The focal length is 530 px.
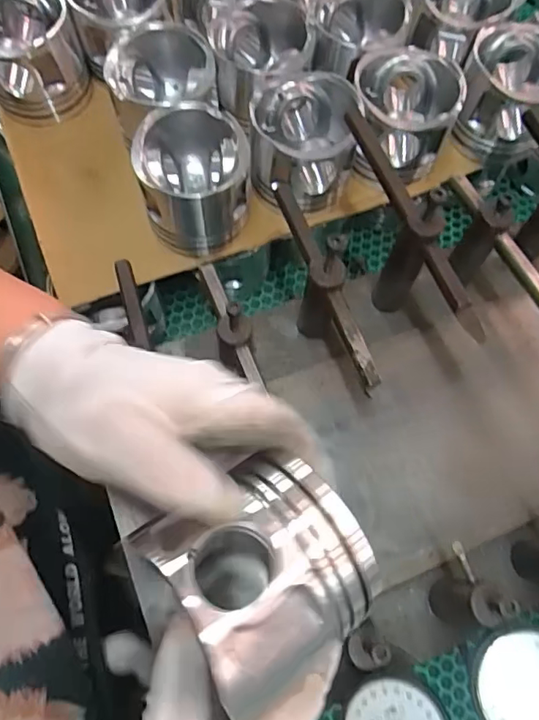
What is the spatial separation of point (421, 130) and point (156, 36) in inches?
9.00

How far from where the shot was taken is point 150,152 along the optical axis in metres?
0.39

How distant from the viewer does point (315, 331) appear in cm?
37.6

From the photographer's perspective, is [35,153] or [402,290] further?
[35,153]

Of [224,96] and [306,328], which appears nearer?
[306,328]

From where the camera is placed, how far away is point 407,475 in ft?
1.09

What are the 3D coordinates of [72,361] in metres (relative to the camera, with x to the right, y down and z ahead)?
(-0.083, 0.001, 0.222)

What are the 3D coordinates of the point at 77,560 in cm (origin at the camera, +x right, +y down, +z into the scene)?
(-9.2, 9.6, 25.0)

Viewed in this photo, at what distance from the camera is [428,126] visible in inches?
16.01

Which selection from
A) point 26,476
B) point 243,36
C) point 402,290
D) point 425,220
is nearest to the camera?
point 26,476

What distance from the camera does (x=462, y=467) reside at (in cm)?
33.6

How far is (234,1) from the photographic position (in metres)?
0.45

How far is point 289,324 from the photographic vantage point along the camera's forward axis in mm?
384

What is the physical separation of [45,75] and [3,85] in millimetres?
36

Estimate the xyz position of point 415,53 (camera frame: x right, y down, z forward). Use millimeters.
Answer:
(118, -248, 433)

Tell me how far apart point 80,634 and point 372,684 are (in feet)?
0.49

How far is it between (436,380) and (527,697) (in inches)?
7.43

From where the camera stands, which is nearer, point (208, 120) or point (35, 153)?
point (208, 120)

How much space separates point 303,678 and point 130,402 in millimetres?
142

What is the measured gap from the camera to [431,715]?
25.6 cm

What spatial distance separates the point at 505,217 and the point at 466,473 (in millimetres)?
165

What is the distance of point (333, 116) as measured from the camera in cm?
44.4

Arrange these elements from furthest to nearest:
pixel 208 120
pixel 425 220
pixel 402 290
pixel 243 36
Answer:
pixel 243 36 → pixel 208 120 → pixel 402 290 → pixel 425 220
